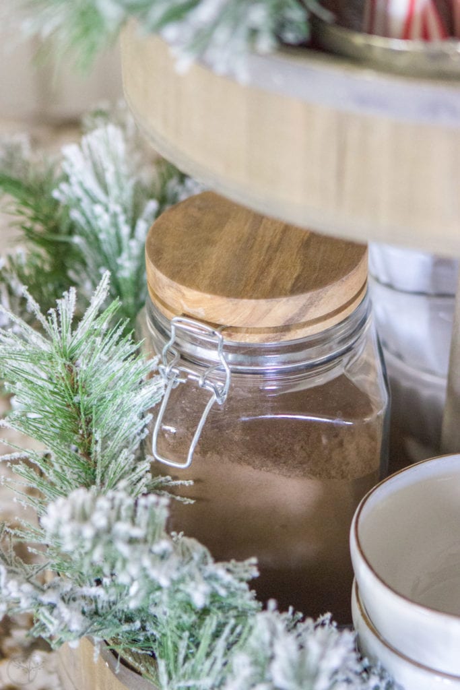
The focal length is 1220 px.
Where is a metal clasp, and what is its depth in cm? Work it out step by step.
Position in the image: (189, 374)
Edge pixels: (175, 466), (199, 321)
Span in the image = √((199 − 175)² + (466 − 321)²) = 147 px
Actual span ≈ 6.4 cm
Distance from the camera = focal length × actual span / span in the image = 1220 × 6.4 / 147 = 53.1 cm
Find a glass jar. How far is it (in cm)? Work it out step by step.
Position in the image: (274, 443)
Edge pixels: (184, 251), (322, 612)
Span in the image = √((322 − 184)² + (612 − 251)²) = 386 px
Actual span ≈ 17.4 cm
Distance from the camera = focal length × actual span / span in the image = 1220 × 17.4 / 386 = 55.0 cm
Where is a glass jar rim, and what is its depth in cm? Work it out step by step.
Position in the image: (261, 352)
Edge pixels: (158, 343), (354, 343)
Span in the image = 354 − 158 = 196 px
Actual span ≈ 8.7 cm
Distance from the camera = focal length × actual span / span in the image = 1220 × 8.7 / 196 = 54.2 cm
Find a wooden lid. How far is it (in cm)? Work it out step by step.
Position in the image: (251, 272)
Edge pixels: (145, 250), (363, 295)
Span in the image = √((363 − 145)² + (295 − 250)²) = 223 px
Actual span ≈ 9.7 cm
Distance from the camera = focal length × actual span / span in the image = 1220 × 9.7 / 223 = 53.1 cm
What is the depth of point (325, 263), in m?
0.537
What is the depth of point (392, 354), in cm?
69.2
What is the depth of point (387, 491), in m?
0.520
